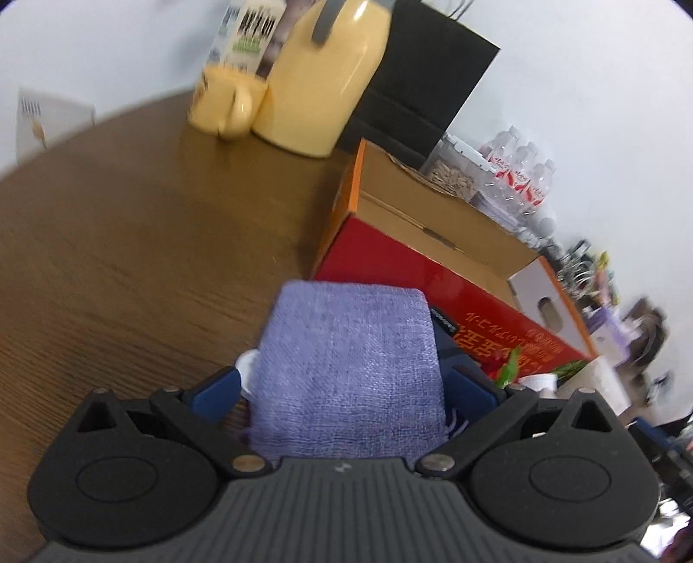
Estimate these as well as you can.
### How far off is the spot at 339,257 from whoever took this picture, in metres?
0.216

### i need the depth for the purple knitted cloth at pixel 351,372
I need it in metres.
0.150

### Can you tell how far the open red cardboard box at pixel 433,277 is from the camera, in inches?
8.5

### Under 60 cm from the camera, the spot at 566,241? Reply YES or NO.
NO.

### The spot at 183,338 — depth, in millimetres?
163

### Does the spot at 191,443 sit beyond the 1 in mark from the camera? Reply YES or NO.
YES.

